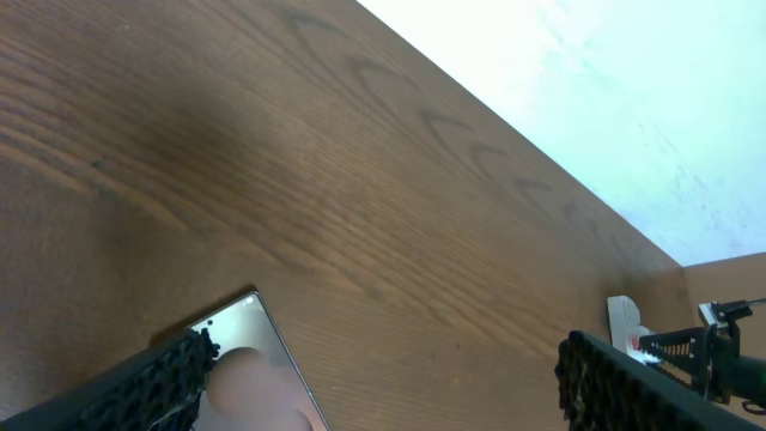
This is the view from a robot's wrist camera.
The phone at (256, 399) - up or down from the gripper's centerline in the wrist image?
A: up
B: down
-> B
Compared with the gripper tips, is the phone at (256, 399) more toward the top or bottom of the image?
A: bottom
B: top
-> A
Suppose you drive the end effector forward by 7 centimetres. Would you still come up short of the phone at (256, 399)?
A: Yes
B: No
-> A
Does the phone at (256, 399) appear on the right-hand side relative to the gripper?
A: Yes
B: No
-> B
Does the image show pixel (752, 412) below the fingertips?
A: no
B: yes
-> B
